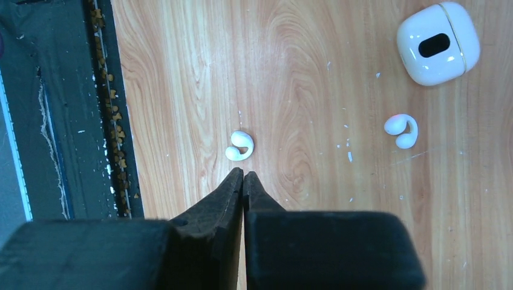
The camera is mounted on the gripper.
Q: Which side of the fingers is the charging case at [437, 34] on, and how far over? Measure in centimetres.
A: 13.1 to the right
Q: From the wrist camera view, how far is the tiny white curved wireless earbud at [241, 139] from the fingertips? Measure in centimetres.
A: 8.8
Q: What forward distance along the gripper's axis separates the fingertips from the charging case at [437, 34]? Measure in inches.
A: 3.5
